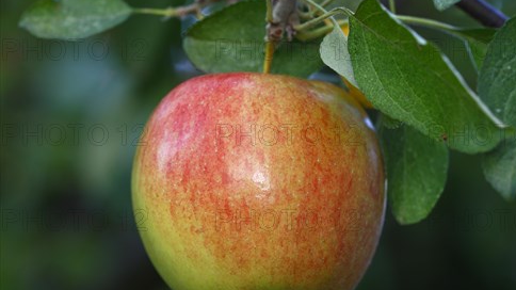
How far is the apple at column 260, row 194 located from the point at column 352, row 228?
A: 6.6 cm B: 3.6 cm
B
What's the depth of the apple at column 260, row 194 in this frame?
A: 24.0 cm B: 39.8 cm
B
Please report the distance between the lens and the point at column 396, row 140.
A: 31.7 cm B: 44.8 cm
B
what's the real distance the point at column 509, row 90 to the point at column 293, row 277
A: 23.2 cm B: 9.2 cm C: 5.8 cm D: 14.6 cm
B
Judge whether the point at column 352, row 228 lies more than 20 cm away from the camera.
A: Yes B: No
A
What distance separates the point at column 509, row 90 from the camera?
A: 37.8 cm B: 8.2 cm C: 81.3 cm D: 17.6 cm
A
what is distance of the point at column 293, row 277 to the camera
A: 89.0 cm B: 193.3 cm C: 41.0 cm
C
